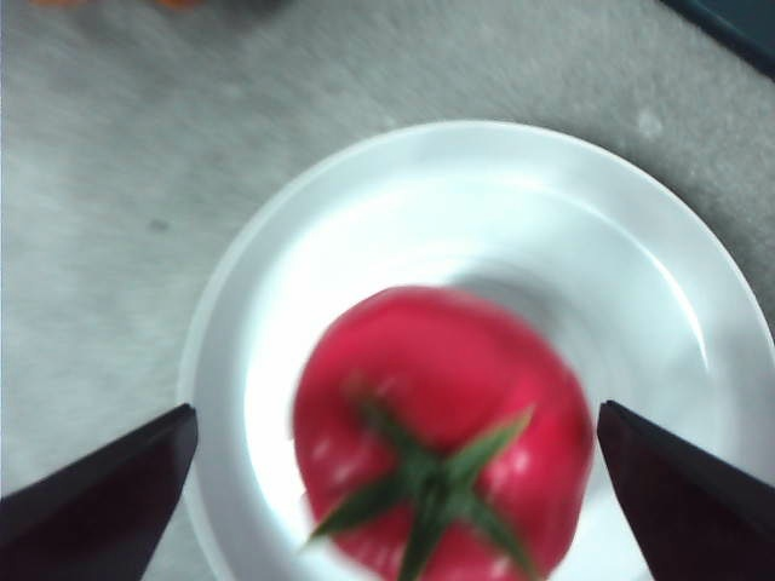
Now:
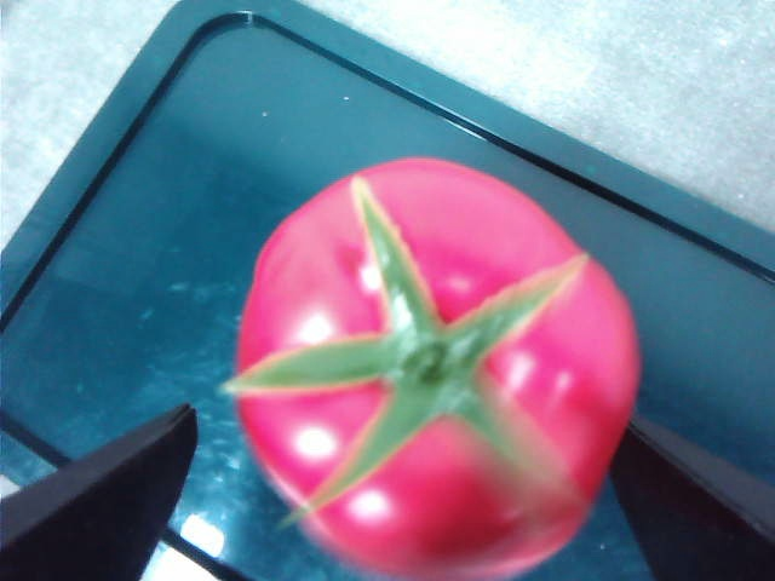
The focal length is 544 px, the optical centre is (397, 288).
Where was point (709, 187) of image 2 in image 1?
out of view
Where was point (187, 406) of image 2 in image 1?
on the gripper
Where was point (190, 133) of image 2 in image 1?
out of view
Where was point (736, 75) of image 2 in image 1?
out of view
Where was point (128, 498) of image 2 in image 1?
on the gripper
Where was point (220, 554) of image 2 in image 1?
out of view
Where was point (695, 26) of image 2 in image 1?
out of view
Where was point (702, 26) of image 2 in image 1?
out of view
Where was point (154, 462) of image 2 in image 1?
on the gripper
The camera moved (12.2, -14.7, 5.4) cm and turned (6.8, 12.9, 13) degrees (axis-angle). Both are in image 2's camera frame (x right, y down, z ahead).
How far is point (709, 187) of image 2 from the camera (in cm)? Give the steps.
In image 1: out of view, so can't triangulate
Depth by eye ≈ 15.6 cm
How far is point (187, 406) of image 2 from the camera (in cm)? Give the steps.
In image 1: it moves with the camera, so can't triangulate
Depth by eye ≈ 12.1 cm
